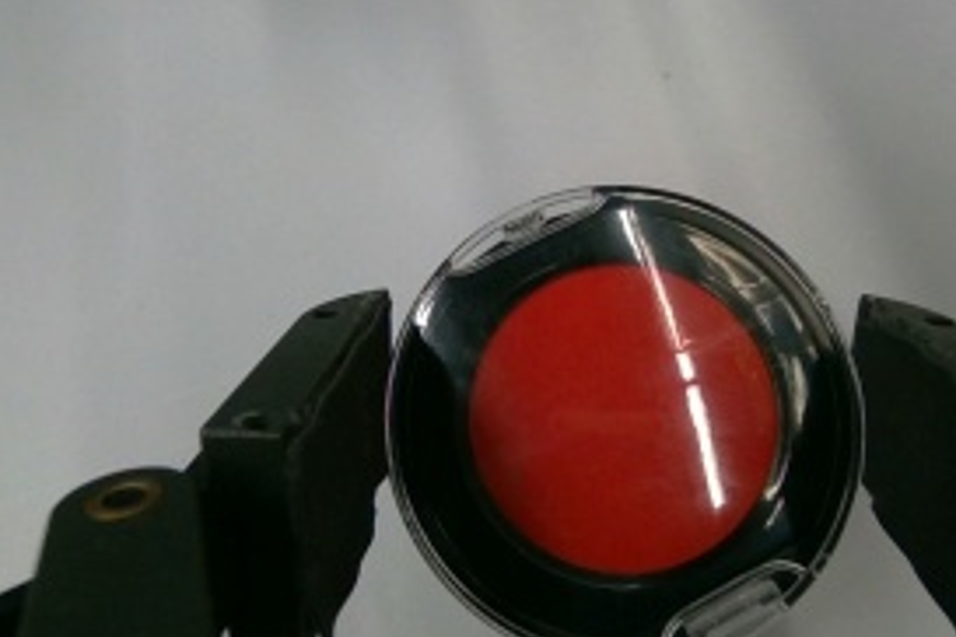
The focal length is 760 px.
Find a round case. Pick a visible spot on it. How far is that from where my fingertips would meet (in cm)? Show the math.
Where the fingertips would meet: pixel (605, 331), depth: about 11.2 cm
Round case: pixel (621, 425), depth: about 8.3 cm
Forward = object depth - fingertip depth = 8.3 - 11.2 = -2.9 cm
Right of the fingertips: about 0.0 cm
Down from the fingertips: about 0.9 cm
Distance = sqrt(forward^2 + right^2 + down^2) = sqrt((-2.9)^2 + 0.0^2 + 0.9^2) = 3.0 cm
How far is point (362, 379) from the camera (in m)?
0.08
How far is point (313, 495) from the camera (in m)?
0.07
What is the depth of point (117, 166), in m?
0.18
